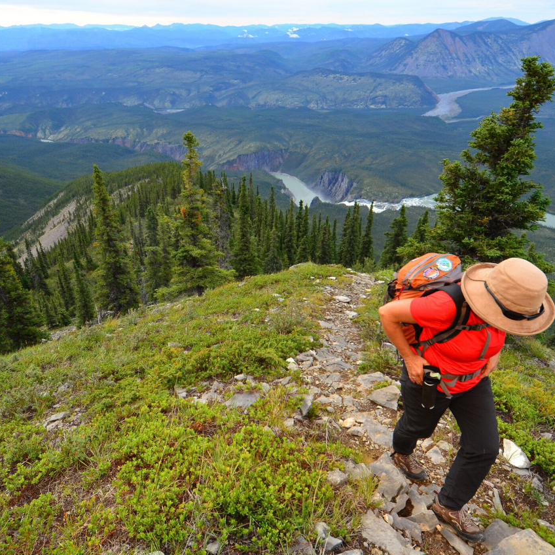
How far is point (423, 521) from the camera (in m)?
3.996
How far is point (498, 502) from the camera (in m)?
4.336
